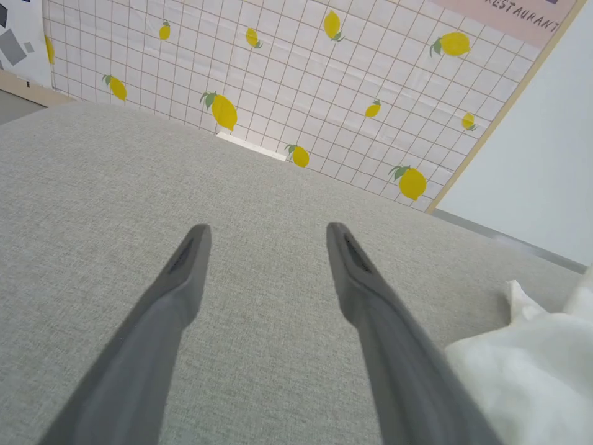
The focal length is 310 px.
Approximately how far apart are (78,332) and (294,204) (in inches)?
8.61

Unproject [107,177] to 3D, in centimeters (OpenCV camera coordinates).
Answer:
(-17.3, -4.2, 25.8)

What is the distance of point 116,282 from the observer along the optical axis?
0.602 feet

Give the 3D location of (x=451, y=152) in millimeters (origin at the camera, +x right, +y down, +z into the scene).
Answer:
(419, -193, 877)

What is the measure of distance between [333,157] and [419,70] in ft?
0.99

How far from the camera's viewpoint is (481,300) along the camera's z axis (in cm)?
30.4

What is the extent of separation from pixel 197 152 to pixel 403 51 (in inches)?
25.24

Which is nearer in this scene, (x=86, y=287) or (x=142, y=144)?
(x=86, y=287)

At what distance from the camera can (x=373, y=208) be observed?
0.38 meters

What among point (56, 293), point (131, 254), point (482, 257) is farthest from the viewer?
point (482, 257)

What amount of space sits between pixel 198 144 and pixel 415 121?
0.67 m

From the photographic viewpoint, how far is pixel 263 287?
0.714 feet

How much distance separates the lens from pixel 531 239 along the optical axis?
1242 millimetres

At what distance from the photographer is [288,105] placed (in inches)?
33.30

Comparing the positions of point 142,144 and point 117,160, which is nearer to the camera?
point 117,160

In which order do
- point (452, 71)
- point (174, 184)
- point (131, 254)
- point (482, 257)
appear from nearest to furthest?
point (131, 254)
point (174, 184)
point (482, 257)
point (452, 71)

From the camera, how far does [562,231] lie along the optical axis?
120.9 cm

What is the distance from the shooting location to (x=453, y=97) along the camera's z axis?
0.80 metres

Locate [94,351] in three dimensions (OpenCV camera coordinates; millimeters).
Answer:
(-106, 68, 149)

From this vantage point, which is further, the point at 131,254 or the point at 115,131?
the point at 115,131

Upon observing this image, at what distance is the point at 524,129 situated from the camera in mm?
1012

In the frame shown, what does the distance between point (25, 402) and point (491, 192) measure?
51.86 inches

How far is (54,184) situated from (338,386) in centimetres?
26.4
